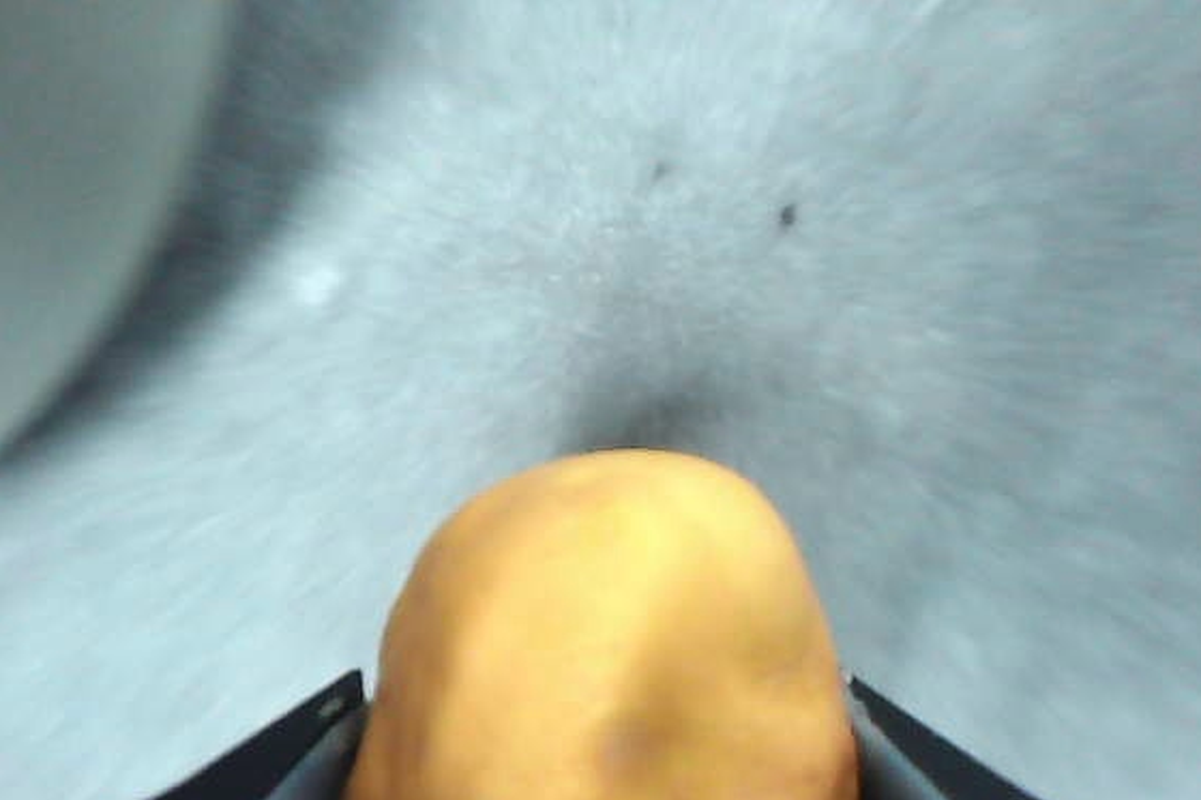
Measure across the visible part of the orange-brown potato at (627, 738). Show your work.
Physical size ~ 5.4 cm
Opposite edges: (365, 738), (852, 738)
Apparent size = 852 - 365 = 487 px
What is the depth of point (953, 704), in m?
0.179
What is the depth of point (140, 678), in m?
0.190
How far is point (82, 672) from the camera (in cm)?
19.1
